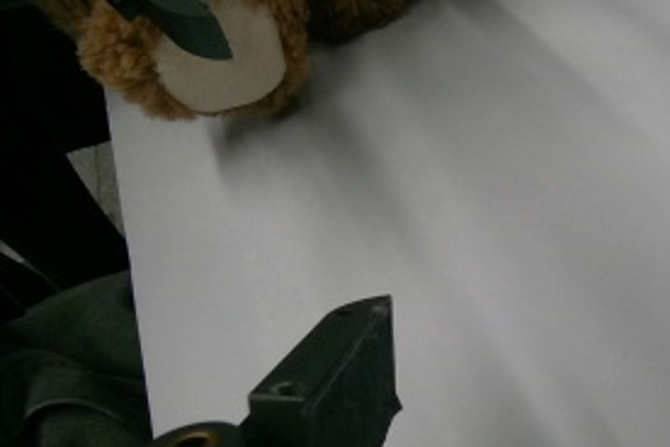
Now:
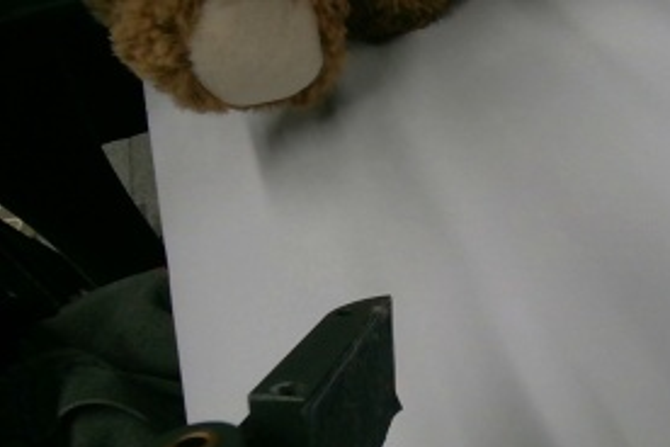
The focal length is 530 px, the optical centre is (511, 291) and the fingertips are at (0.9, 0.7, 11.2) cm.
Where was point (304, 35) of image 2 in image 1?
[266, 42]
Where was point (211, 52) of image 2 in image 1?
[176, 63]
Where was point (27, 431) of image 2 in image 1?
out of view
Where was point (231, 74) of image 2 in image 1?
[198, 82]
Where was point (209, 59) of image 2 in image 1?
[175, 70]
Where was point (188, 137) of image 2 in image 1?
[148, 139]
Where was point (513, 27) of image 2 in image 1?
[466, 27]
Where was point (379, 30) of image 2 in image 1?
[340, 31]
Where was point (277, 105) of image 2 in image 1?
[244, 110]
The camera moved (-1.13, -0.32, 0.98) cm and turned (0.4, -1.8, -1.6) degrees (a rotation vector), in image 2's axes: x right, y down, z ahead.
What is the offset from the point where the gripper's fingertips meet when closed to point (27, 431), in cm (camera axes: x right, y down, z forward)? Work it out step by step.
Match in image 1: out of view, so can't triangulate
Estimated depth ≈ 23.2 cm
Right of the camera ≈ -21.4 cm
Down from the camera ≈ 6.2 cm
From the fingertips = (right, down, depth) - fingertips = (-21.4, 6.2, 23.2) - (0.9, 0.7, 11.2) = (-22.3, 5.5, 12.0) cm
Would the fingertips close on that exact spot? no
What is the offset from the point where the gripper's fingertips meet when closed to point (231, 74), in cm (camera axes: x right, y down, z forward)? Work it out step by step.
Match in image 1: (198, 82)
Lens distortion: small
With the camera's turn undone = (198, 82) rotated by (-0.4, 1.8, 1.6) degrees = (227, 82)
Parallax in y = 82 - 74 = 8 px, too small to triangulate
Estimated depth ≈ 19.4 cm
Right of the camera ≈ -10.4 cm
Down from the camera ≈ -8.0 cm
From the fingertips = (right, down, depth) - fingertips = (-10.4, -8.0, 19.4) - (0.9, 0.7, 11.2) = (-11.3, -8.7, 8.2) cm
Would the fingertips close on that exact spot? no
